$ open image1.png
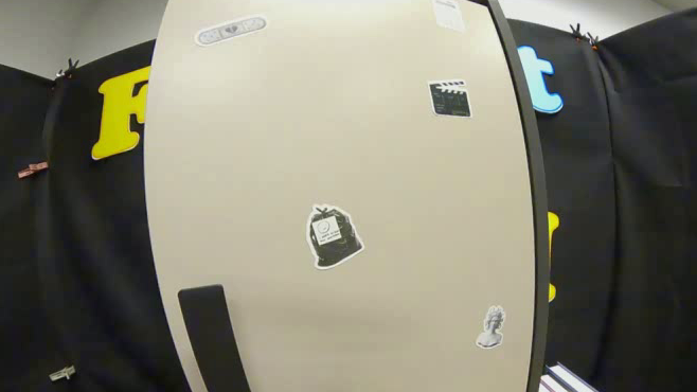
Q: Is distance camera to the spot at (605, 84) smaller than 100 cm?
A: yes
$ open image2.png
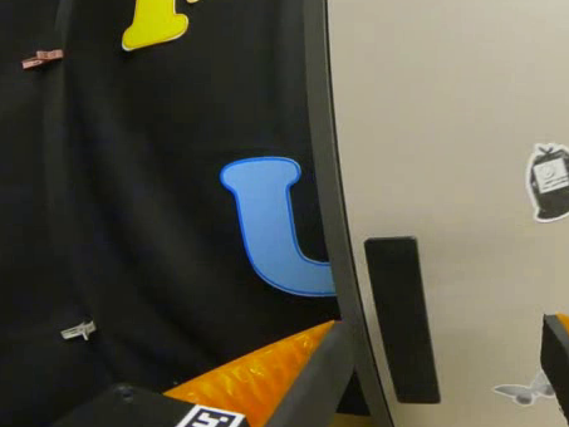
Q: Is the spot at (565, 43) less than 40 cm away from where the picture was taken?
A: yes
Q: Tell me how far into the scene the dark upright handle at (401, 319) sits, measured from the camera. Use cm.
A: 26.0 cm
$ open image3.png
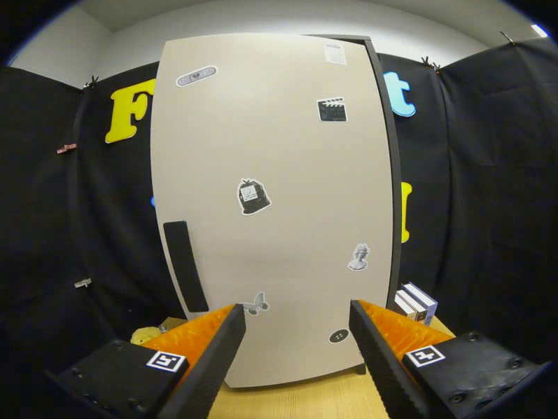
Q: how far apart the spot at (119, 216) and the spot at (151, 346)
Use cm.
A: 90.0 cm
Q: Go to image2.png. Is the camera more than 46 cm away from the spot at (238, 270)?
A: yes
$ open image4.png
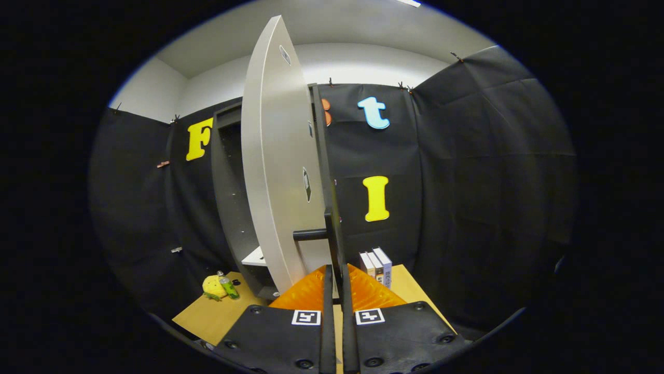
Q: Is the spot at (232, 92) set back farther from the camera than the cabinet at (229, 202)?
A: yes
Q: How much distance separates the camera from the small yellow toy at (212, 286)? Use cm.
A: 49.4 cm
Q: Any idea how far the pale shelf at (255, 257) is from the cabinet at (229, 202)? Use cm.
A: 24.8 cm
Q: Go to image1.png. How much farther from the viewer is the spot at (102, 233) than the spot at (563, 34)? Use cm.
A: 18.4 cm
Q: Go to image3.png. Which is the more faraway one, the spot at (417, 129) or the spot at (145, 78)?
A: the spot at (145, 78)
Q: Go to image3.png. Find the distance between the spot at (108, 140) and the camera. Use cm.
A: 75.5 cm
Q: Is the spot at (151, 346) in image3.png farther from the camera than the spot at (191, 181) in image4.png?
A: no
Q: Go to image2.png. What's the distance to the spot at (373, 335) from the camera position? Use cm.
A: 27.1 cm
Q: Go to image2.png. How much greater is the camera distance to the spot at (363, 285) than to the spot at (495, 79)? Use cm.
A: 6.5 cm
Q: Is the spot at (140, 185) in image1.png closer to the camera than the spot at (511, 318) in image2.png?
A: no
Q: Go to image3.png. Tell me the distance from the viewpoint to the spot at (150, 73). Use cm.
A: 73.8 cm
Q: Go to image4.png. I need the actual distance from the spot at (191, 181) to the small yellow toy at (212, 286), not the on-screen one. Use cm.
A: 69.7 cm
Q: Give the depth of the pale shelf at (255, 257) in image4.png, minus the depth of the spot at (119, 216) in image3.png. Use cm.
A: -22.4 cm
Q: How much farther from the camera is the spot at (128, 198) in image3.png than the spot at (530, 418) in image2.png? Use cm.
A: 52.9 cm
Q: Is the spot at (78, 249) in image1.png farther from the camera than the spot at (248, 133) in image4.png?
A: yes
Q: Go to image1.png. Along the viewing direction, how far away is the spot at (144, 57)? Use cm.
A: 87.3 cm
